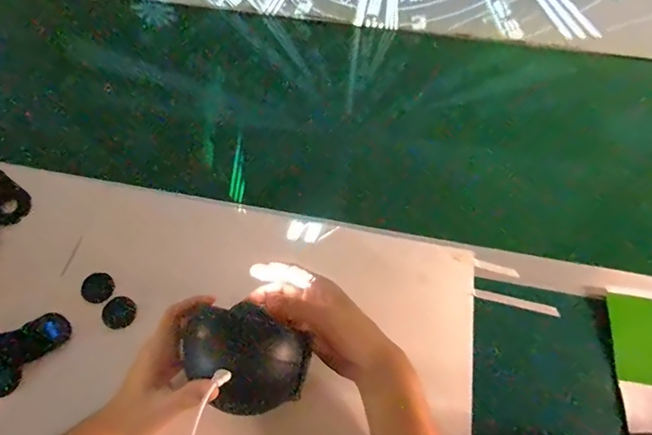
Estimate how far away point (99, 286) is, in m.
0.511
